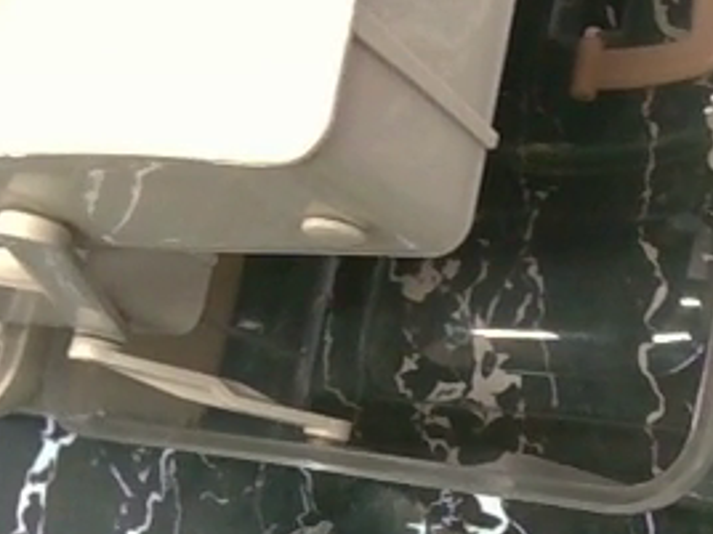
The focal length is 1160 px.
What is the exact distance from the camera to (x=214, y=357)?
1.554ft

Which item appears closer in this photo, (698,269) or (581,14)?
(698,269)

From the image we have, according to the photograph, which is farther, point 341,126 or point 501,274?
point 501,274

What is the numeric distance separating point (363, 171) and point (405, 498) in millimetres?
257

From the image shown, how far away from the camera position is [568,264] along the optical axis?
1.309 feet

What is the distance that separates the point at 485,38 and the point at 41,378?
249 mm

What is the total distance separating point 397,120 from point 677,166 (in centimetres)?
23.7

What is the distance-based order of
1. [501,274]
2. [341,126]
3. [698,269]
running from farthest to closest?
[501,274] > [698,269] > [341,126]

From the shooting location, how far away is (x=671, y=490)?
0.335 m

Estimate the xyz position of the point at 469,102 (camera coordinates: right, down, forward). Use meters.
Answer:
(0.018, -0.025, 0.183)

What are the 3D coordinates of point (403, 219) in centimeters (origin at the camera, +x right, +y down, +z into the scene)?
(0.8, -0.7, 18.1)

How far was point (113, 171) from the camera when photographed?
189 mm

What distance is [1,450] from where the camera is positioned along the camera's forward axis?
54.0 cm

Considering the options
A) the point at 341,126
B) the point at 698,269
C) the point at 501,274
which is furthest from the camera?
the point at 501,274

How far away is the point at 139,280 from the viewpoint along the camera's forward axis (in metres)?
0.292

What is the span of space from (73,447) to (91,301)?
0.852 feet

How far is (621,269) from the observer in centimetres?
38.6

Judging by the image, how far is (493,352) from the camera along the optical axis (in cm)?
40.5

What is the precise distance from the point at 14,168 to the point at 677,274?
23.5 centimetres

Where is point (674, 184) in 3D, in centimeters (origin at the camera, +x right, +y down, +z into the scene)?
(10.8, -2.8, 38.4)

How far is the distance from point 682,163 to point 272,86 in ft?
0.663

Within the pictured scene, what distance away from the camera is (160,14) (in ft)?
0.826
